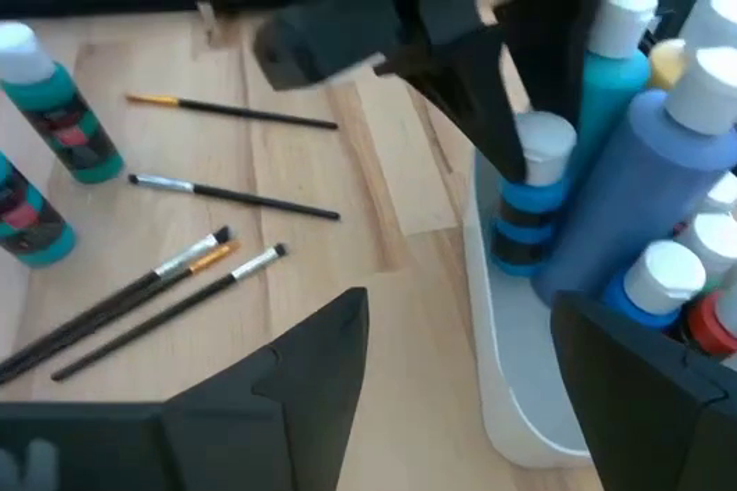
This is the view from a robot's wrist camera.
Would pushing the white cap at <711, 96> toward the gripper mean moving it leftward in the camera's view?
A: yes
B: no
Answer: A
Seen through the front of a slide of this image, which side holds the white cap at <711, 96>, right or left?
A: right
B: left
Answer: A
